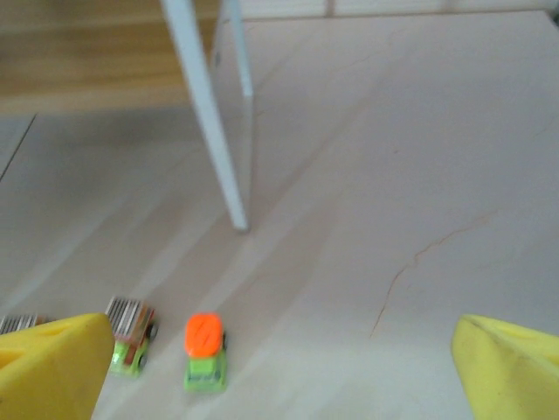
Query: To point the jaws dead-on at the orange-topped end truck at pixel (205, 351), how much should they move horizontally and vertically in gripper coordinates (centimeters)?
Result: 5.2 centimeters left; 12.0 centimeters down.
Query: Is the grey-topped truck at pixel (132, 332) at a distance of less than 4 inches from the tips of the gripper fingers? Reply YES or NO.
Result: NO.
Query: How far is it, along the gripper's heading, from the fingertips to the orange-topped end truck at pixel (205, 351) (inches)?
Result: 3.8 inches.
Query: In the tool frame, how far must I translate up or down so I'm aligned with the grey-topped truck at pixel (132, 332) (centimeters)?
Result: 11.6 centimeters down.
